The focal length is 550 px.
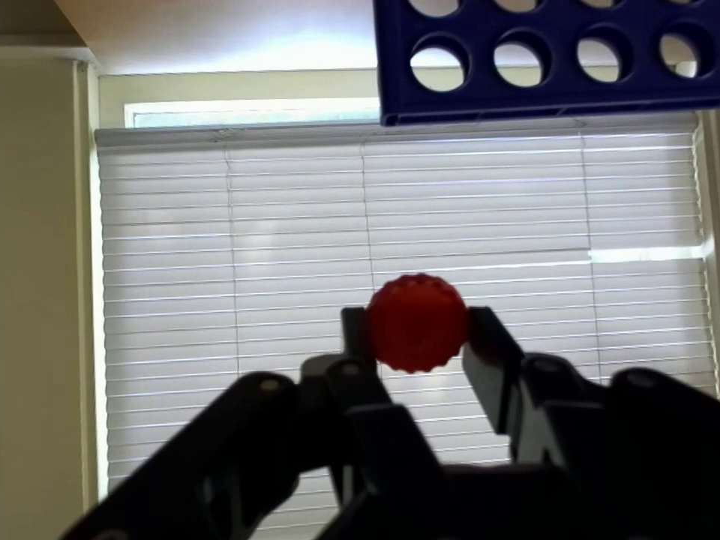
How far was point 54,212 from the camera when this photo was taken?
0.711m

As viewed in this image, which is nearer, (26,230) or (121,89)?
(26,230)

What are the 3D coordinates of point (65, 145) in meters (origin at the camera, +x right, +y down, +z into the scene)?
(-0.398, -0.168, 0.719)

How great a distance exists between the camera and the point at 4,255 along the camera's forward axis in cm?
69.9

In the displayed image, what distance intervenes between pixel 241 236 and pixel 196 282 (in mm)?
88

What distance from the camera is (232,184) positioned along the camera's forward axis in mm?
762

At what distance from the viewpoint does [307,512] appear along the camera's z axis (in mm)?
775

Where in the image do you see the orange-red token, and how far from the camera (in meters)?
[416,319], 0.160 meters

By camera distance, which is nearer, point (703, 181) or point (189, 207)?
point (189, 207)

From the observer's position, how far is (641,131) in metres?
0.871

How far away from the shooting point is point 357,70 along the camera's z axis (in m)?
0.828

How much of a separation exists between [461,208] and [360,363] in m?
0.711

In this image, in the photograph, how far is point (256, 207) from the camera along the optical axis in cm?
76.5

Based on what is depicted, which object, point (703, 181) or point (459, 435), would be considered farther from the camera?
point (703, 181)

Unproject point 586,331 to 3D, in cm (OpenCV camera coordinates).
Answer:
(33.0, 9.0, 83.3)

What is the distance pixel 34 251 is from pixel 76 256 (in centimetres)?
5.5

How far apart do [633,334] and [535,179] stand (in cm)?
27.2

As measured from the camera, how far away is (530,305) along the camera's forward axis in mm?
821
